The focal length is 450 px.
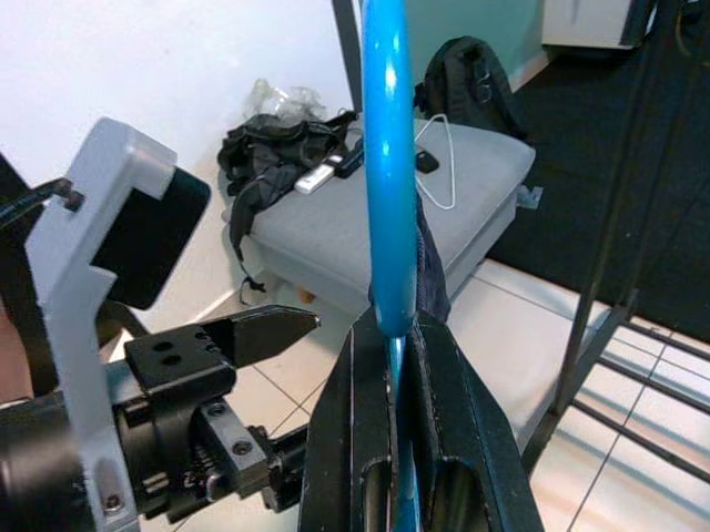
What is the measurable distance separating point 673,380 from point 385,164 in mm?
1058

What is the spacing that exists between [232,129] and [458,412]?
1.058 meters

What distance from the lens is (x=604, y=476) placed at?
79.1 cm

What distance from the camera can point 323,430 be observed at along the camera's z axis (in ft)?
0.232

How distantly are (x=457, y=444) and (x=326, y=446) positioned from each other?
0.020 m

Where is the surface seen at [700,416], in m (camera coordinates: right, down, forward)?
(0.645, 0.297, 0.825)

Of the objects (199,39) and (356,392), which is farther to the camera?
(199,39)

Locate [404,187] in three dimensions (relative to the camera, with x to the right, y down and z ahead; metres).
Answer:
(0.008, -0.011, 0.070)

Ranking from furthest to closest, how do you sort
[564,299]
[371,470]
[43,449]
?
[564,299] > [43,449] > [371,470]

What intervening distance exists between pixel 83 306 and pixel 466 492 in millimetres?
100

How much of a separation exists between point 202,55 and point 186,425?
3.125 ft

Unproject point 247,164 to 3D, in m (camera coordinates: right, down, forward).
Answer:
(-0.236, -0.206, 0.980)

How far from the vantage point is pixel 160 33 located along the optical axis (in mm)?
861

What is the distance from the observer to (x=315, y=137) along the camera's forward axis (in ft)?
3.287

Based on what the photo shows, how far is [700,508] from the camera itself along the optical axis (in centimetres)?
73.1

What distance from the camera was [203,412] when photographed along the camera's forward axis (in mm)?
147

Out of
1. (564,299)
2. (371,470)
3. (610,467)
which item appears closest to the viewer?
(371,470)

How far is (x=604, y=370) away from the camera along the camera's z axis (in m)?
0.923

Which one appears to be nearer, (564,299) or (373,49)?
(373,49)

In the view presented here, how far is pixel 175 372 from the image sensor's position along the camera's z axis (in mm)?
148

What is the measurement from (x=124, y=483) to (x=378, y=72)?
0.132 m

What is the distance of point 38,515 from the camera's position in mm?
125
